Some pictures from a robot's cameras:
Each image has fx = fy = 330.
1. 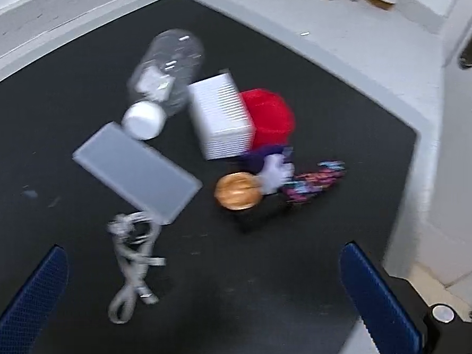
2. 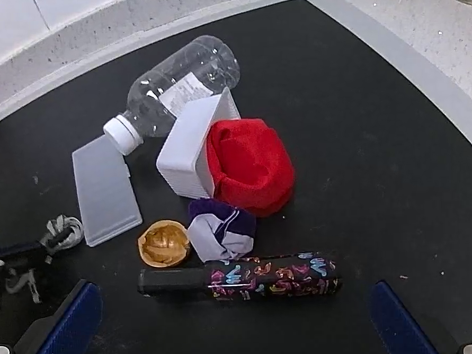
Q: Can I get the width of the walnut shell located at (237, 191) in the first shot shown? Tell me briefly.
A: About 41 mm.
